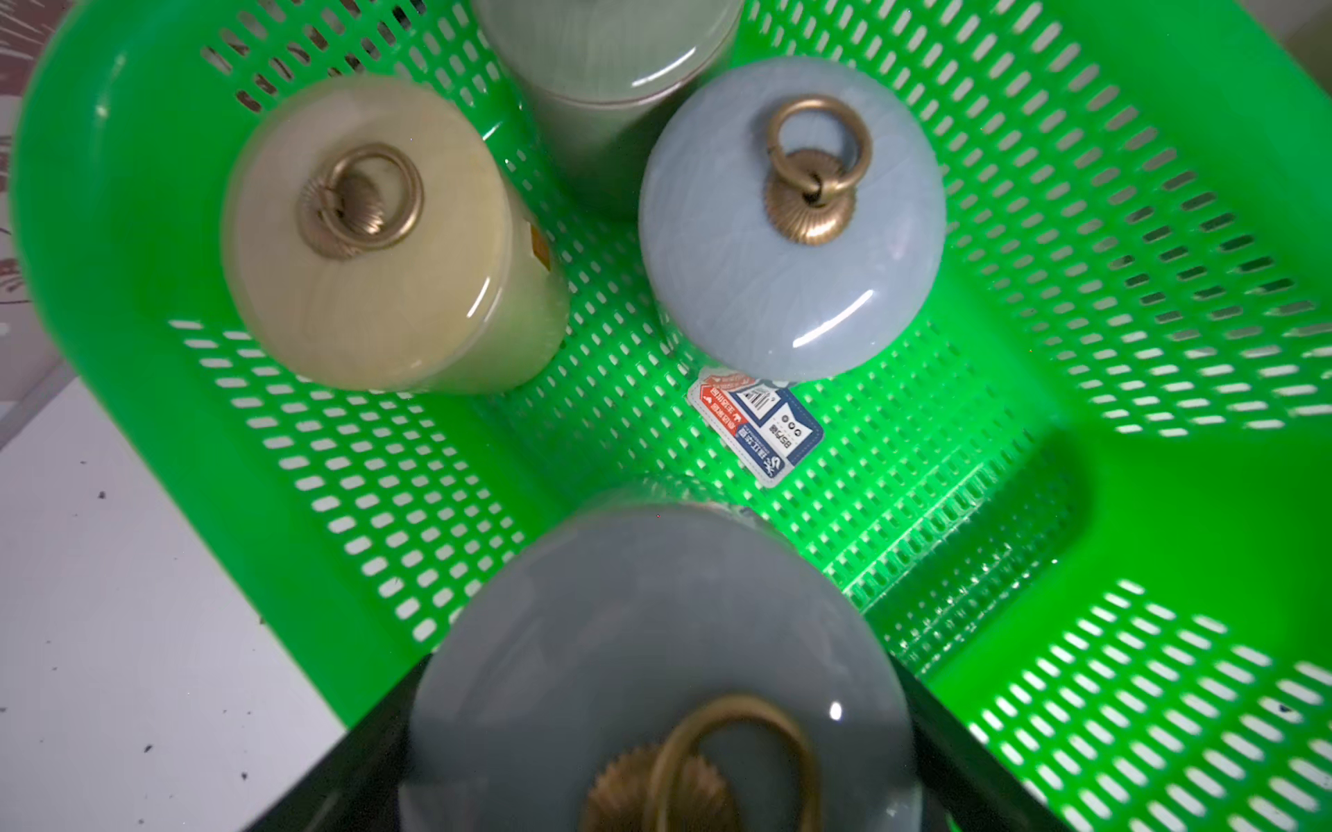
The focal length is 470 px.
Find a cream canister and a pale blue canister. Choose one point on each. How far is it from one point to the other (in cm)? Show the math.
Cream canister: pixel (368, 237), depth ≈ 11.5 cm
Pale blue canister: pixel (790, 217), depth ≈ 10.9 cm
Gap in the image plane ≈ 10.2 cm
Depth gap = 11.5 - 10.9 = 0.6 cm
Distance = √(gap in the image plane² + depth gap²) = √(10.2² + 0.6²) = 10.2 cm
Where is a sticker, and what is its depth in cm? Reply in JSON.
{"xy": [757, 426], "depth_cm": 20.5}
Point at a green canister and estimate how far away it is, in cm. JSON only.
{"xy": [606, 64], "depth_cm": 12.3}
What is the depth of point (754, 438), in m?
0.205
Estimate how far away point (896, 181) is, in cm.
11.6
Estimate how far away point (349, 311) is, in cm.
11.9
